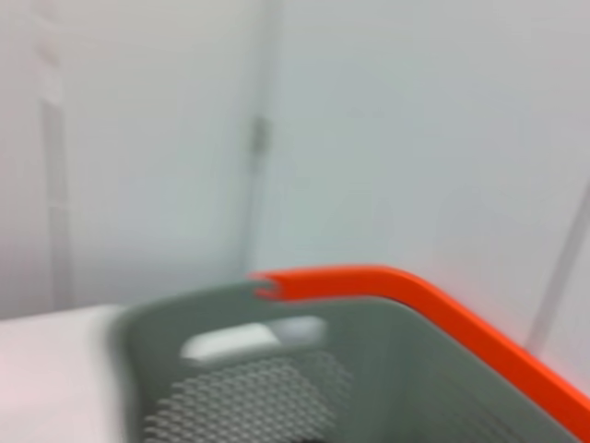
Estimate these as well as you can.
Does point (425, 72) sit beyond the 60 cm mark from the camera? No
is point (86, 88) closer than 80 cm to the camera Yes
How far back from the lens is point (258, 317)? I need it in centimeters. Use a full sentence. Point (258, 317) sits 39.3 cm from the camera.
